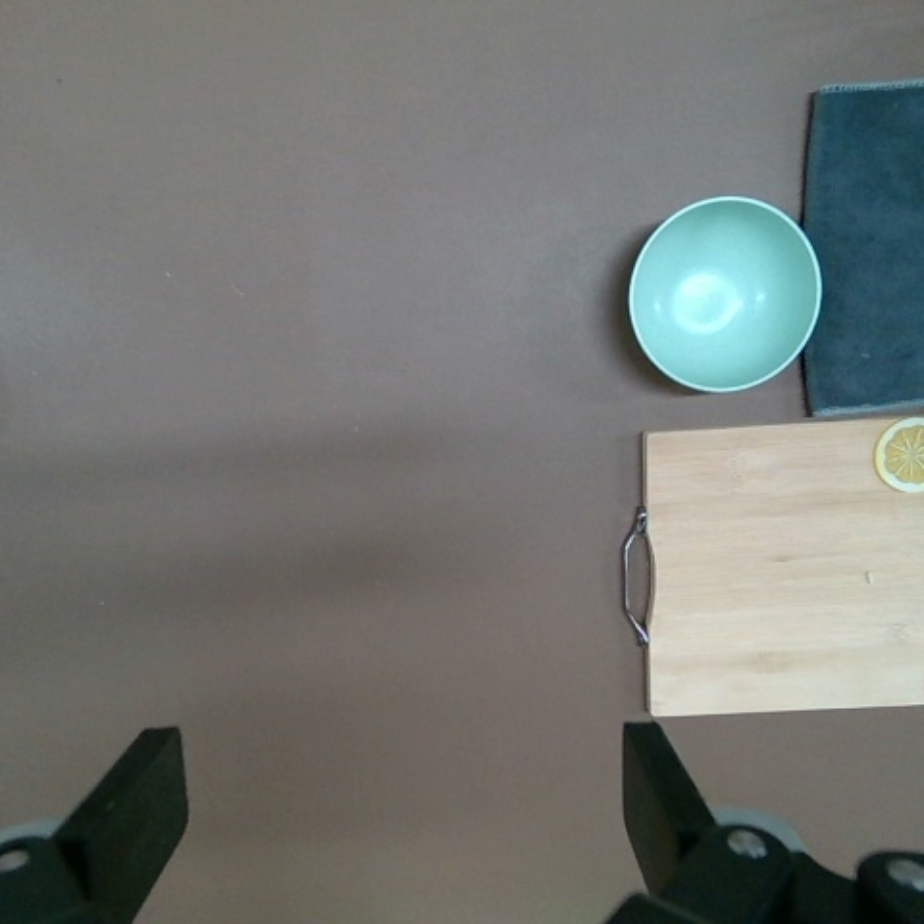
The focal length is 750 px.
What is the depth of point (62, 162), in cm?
55.7
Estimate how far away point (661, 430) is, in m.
0.582
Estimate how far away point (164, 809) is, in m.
0.138
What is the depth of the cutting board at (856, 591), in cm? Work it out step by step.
Actual size ≈ 23.6 cm
Opposite edges: (849, 421), (862, 708)
Apparent size = sqrt((862 - 849)^2 + (708 - 421)^2) = 287 px
Depth = focal length * actual size / apparent size = 750 * 23.6 / 287 = 61.7 cm
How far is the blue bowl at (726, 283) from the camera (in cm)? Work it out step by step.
Actual size ≈ 13.5 cm
Opposite edges: (725, 197), (725, 391)
Apparent size = 391 - 197 = 194 px
Depth = focal length * actual size / apparent size = 750 * 13.5 / 194 = 52.2 cm
